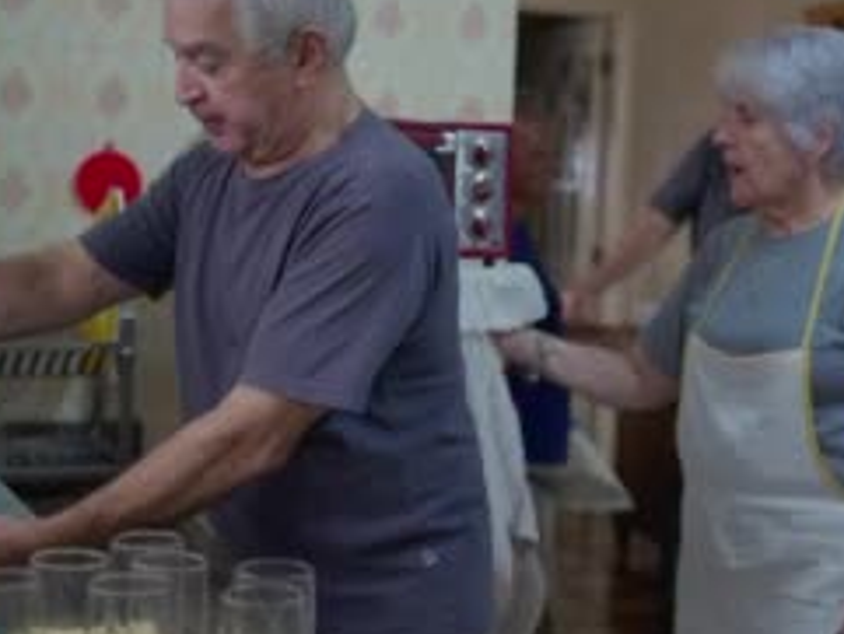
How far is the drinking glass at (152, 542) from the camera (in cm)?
120.4
